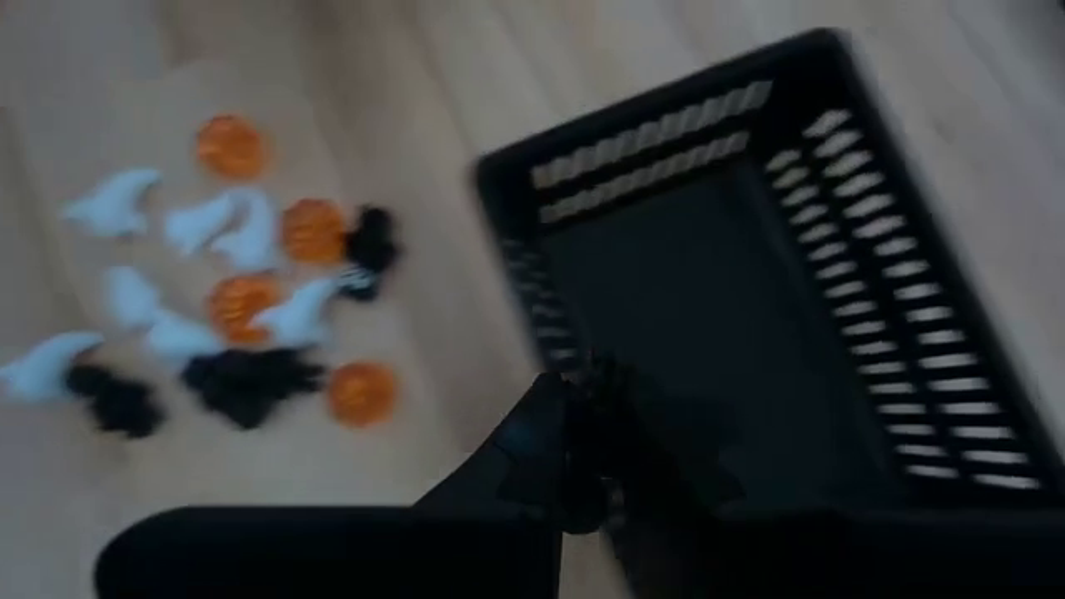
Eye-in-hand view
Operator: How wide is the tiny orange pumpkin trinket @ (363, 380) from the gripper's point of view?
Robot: 2.3 centimetres
